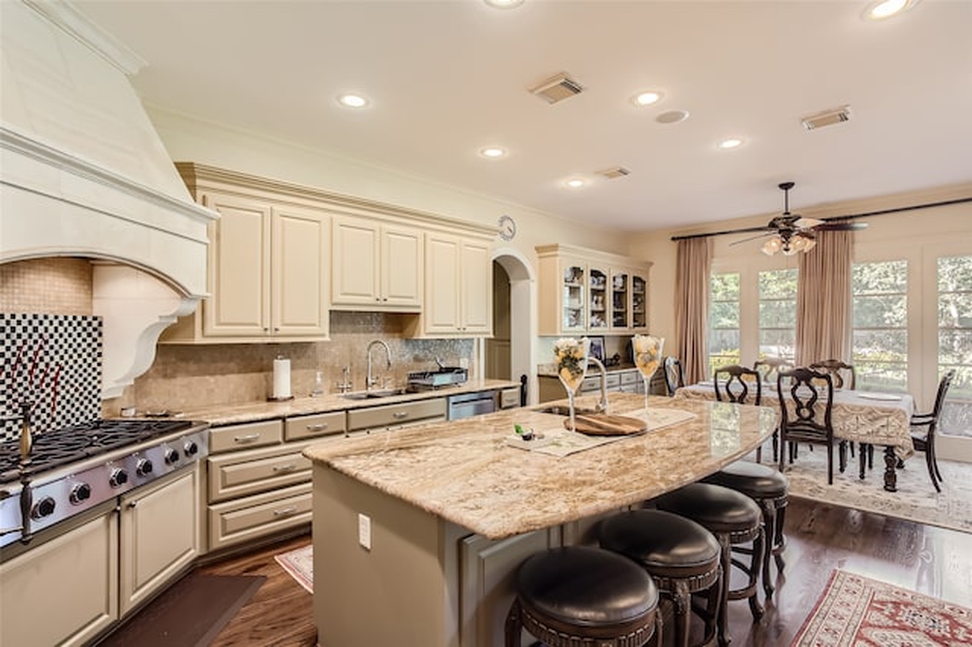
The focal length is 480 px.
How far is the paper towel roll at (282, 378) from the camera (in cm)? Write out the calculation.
Edges: (281, 357), (282, 400)
Real span ≈ 32.5 cm
Span in the image = √((282 - 281)² + (400 - 357)²) = 43 px
Distance = focal length · real span / span in the image = 480 · 32.5 / 43 = 362.8 cm
